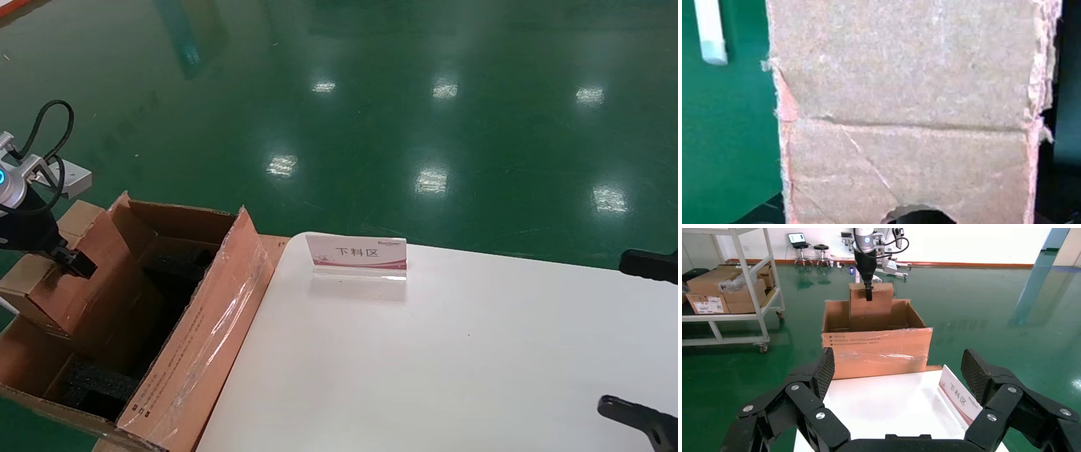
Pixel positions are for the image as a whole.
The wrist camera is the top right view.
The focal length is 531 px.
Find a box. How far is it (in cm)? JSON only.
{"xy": [906, 40], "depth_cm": 10.3}
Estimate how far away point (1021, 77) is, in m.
0.10
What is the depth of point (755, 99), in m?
1.31
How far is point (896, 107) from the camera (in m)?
0.11
